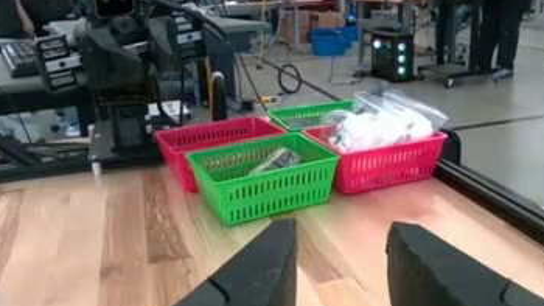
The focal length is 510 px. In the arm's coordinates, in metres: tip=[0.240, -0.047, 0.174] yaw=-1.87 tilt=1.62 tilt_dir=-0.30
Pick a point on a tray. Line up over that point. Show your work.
Tray: pixel (269, 193)
Spot straight below the gripper: below the picture
Gap right in the picture ≈ -0.041 m
Gap up in the picture ≈ 0.406 m
Picture right, in the arm's axes = (cos(yaw), sin(yaw)) = (cos(-1.87), sin(-1.87)) = (-0.295, -0.956)
Picture up, in the arm's axes = (-sin(yaw), cos(yaw)) = (0.956, -0.295)
Move = gap right × picture right + gap up × picture up = -0.041 × (-0.295, -0.956) + 0.406 × (0.956, -0.295) = (0.400, -0.081) m
New position = tip + move = (0.240, -0.047) + (0.400, -0.081) = (0.640, -0.128) m
Length of the move = √(0.400² + (-0.081)²) = 0.408 m
Lined up before moving (within 0.02 m)? 0.408 ≥ 0.02, so no
